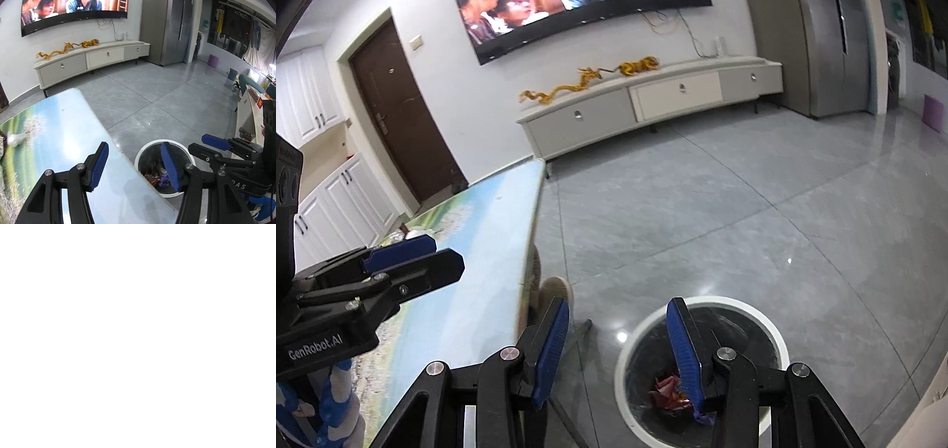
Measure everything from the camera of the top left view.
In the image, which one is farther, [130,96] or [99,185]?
[130,96]

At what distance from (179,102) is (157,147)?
0.797 meters

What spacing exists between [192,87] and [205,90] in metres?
0.241

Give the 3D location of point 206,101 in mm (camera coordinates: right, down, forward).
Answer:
(840, -130, 1243)

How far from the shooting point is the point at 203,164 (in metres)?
0.651

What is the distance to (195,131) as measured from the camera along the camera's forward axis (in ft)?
2.872

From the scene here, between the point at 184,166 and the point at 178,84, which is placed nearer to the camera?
the point at 184,166

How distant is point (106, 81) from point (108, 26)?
923mm

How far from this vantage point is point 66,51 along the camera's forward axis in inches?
42.44

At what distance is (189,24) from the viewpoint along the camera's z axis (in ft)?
5.650

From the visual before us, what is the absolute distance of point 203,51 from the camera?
2.985m

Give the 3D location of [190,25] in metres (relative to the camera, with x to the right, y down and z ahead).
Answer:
(1.131, -1.856, 1.748)

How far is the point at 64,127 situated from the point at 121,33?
6.354 ft

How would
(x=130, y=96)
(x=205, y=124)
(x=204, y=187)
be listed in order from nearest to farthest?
(x=204, y=187), (x=205, y=124), (x=130, y=96)

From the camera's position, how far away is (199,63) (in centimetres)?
268.9

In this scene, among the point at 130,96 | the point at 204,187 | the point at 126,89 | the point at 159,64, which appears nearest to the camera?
the point at 204,187

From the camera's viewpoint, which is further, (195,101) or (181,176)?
(195,101)

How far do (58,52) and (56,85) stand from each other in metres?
0.445

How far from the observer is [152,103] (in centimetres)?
109.4

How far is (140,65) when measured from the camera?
1867 millimetres

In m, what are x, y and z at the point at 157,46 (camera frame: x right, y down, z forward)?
(0.348, -1.133, 1.748)

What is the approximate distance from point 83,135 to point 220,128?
1.164 metres

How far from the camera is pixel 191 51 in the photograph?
2272 mm
